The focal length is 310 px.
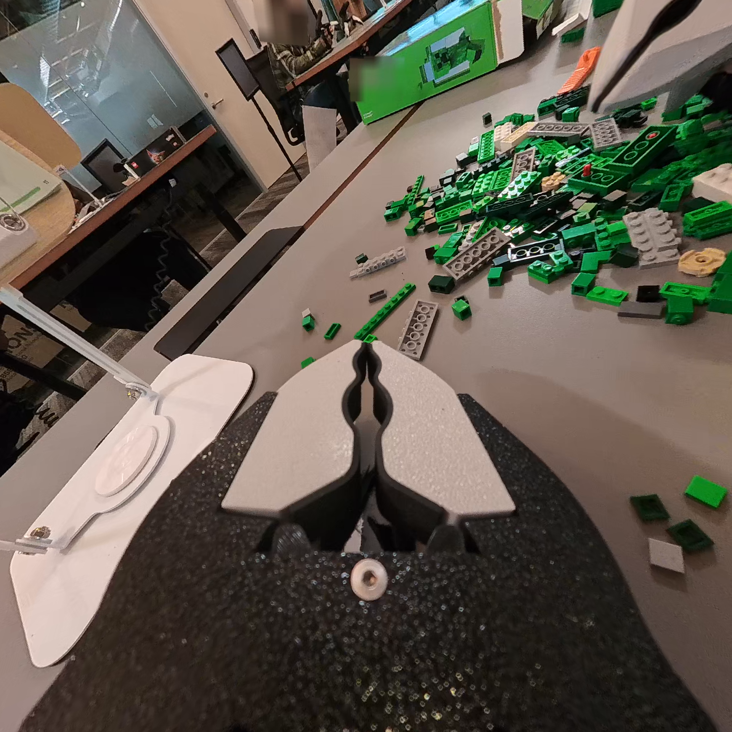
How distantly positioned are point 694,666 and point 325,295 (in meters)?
0.29

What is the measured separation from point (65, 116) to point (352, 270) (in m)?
3.89

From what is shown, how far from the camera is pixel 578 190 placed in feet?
0.71

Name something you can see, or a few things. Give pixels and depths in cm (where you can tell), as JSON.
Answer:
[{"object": "frosted glass partition wall", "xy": [79, 79]}, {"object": "long grey laminate table", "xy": [554, 416], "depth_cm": 14.2}, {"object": "seated person", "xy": [301, 59]}]

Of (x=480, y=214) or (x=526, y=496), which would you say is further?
(x=480, y=214)

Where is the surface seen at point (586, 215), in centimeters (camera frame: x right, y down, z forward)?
(14.0, -9.5, 19.5)

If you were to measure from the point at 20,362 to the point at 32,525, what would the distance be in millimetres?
1651

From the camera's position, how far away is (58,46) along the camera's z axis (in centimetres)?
244.1

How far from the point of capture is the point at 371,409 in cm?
19.2

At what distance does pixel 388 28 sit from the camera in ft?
6.84

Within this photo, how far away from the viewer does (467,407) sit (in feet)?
0.30

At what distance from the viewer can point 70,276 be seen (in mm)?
1178

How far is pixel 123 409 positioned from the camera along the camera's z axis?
350 millimetres

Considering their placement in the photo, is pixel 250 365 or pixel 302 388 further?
pixel 250 365

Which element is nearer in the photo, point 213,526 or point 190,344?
point 213,526

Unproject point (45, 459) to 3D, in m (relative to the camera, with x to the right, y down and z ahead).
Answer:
(-0.379, 0.111, 0.363)

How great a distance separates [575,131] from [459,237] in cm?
14.2

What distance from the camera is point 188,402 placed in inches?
11.30
